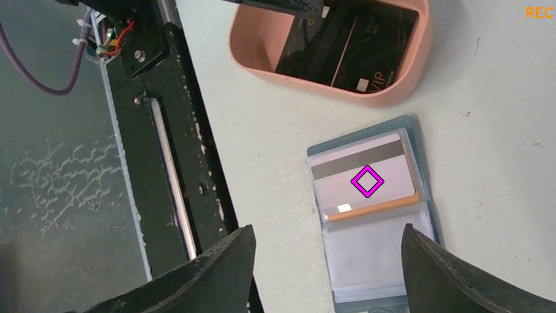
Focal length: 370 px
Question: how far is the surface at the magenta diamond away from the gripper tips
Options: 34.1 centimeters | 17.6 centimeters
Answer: 17.6 centimeters

